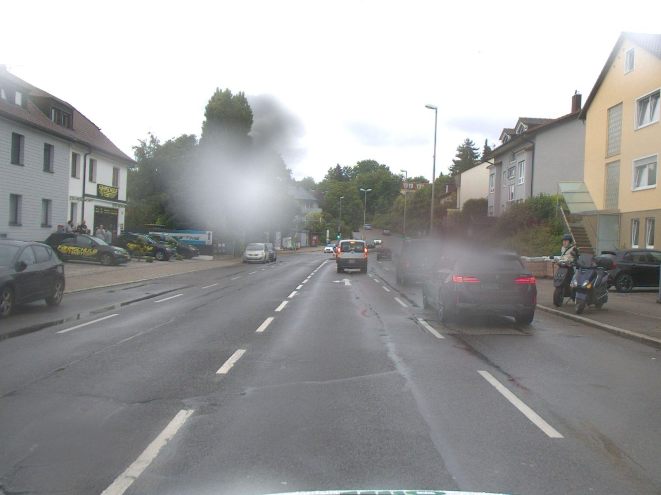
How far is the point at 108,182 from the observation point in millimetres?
45942

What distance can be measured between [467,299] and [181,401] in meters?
7.18

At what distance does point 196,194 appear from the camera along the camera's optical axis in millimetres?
55554

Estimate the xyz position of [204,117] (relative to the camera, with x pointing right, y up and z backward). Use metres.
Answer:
(-12.48, 12.38, -66.87)

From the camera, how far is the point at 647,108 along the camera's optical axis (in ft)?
103

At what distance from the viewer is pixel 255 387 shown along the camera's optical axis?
7210 mm

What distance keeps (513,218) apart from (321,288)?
62.1ft

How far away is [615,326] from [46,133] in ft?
103

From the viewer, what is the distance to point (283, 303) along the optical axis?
56.6 ft

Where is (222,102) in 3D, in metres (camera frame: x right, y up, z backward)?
(-10.85, 13.91, -67.38)

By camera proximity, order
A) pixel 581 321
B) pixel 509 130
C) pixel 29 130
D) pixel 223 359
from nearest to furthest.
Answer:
pixel 223 359, pixel 581 321, pixel 29 130, pixel 509 130

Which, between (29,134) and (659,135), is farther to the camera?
(29,134)

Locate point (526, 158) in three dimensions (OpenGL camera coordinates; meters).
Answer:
(14.49, 6.30, -48.84)

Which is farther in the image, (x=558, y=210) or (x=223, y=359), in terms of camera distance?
(x=558, y=210)

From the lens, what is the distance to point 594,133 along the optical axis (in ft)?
119

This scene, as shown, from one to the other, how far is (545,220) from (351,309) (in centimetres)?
2558

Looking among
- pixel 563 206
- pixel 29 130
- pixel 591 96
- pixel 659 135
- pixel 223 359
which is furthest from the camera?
pixel 563 206

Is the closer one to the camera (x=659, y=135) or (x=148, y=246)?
(x=659, y=135)

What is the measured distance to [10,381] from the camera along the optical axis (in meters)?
7.60

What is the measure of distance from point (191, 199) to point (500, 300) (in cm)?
4532

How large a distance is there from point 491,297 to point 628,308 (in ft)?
17.2

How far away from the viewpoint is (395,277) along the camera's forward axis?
32.3 meters

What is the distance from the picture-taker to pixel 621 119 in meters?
33.2
